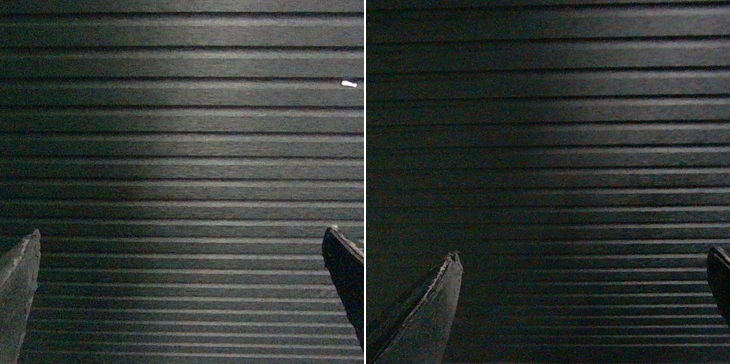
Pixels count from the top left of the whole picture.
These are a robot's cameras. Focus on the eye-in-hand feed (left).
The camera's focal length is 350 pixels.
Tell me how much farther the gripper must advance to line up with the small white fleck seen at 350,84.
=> 7.3 inches.
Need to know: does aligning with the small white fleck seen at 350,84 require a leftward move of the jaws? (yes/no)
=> No.
